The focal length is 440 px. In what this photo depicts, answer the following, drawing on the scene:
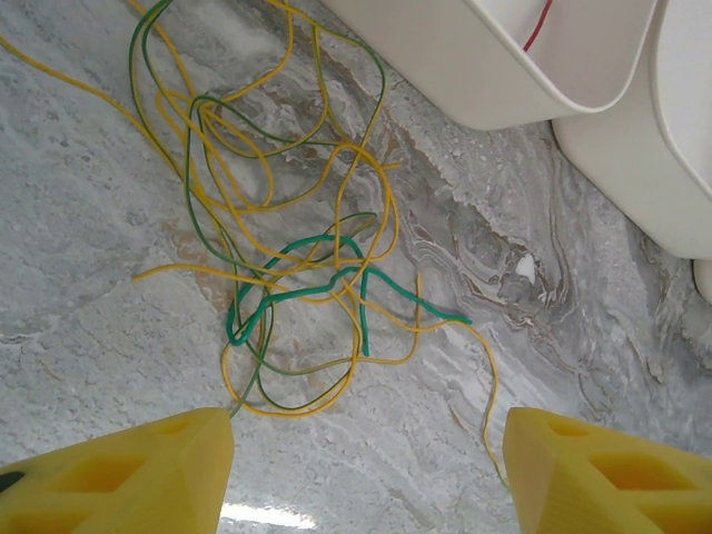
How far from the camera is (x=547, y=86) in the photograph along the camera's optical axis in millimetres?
186

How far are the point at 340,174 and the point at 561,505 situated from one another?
0.180m

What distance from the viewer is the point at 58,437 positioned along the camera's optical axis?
16.1 centimetres

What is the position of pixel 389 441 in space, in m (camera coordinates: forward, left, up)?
(0.241, -0.016, -0.096)

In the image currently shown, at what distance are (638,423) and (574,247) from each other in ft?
0.605

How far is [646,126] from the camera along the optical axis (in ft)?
0.815

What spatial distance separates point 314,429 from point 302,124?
15.0 centimetres

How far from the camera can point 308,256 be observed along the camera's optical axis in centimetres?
20.9

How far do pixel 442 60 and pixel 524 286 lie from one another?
164 millimetres

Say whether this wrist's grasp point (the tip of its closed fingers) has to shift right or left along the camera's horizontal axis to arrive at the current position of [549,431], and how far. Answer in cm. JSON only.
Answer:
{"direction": "right", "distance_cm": 3.2}

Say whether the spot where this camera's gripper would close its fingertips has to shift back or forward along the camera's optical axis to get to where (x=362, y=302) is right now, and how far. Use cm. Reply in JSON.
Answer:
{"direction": "forward", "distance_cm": 12.2}

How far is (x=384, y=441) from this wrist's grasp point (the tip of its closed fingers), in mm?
159

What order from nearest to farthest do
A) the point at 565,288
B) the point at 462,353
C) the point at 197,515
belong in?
the point at 197,515, the point at 462,353, the point at 565,288

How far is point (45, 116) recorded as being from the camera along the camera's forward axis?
157 mm

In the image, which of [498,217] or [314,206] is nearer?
[314,206]

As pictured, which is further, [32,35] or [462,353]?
[462,353]

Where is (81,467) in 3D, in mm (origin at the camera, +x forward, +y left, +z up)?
(69, 44, -32)

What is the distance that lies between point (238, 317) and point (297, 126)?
94 millimetres

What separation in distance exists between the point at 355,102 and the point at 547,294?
7.60 inches

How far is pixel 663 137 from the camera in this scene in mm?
245

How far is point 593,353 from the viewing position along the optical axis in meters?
0.345

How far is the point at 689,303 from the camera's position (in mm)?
433

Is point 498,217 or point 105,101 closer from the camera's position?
point 105,101

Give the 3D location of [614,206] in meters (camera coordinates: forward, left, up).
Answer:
(0.356, -0.208, 0.050)

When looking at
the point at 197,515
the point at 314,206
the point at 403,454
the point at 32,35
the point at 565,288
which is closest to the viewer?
the point at 197,515

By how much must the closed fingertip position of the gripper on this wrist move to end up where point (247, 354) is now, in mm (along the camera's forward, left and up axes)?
(105, 53, -4)

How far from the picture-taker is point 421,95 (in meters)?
0.247
